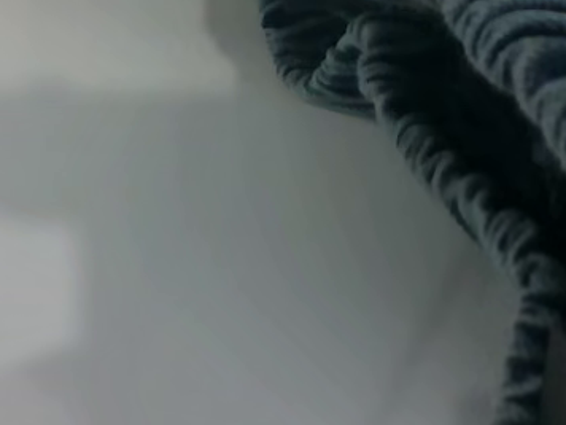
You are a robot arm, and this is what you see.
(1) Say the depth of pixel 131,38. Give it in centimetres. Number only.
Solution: 24.1
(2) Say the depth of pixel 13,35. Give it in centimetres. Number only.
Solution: 23.6
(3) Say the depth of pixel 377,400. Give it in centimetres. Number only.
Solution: 25.3
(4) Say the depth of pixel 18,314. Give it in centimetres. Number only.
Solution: 23.7
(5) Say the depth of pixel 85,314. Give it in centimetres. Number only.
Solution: 24.0
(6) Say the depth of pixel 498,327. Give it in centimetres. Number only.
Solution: 25.8
